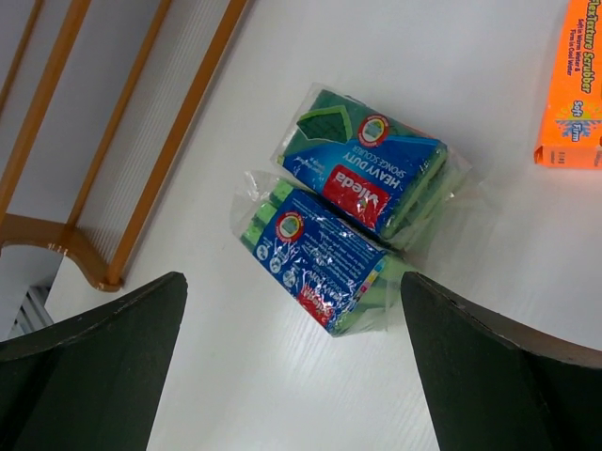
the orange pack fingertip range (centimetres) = 18.2
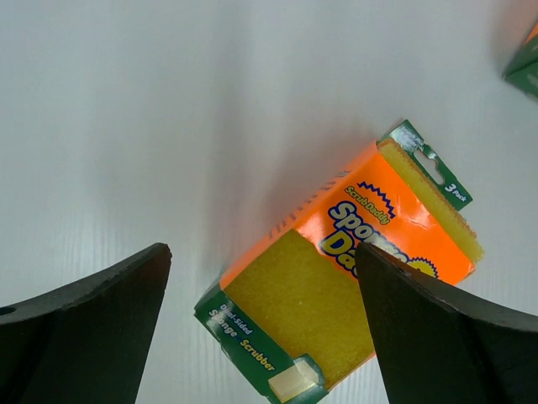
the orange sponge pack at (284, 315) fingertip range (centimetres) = 3.1
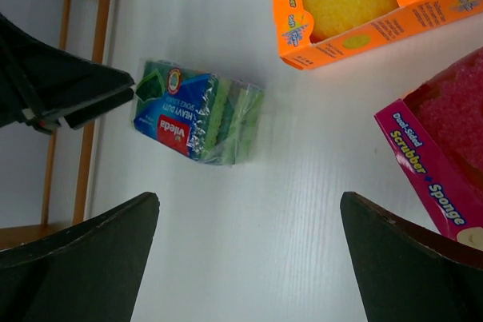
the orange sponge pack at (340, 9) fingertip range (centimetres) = 14.2
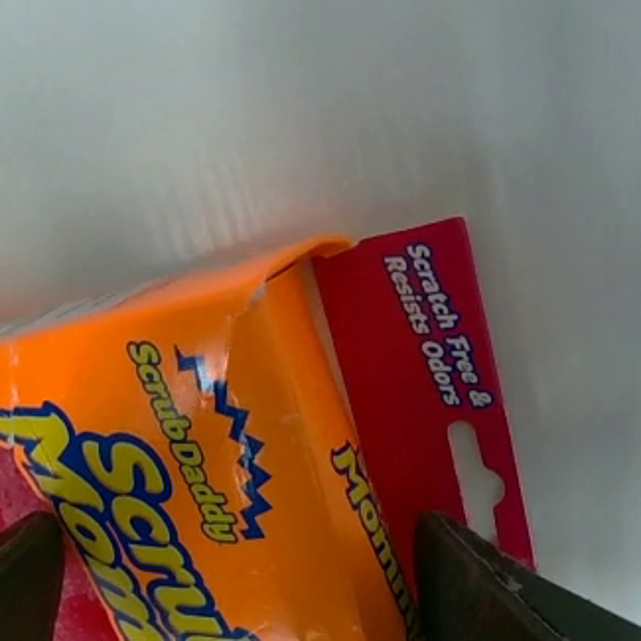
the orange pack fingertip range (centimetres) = 3.8
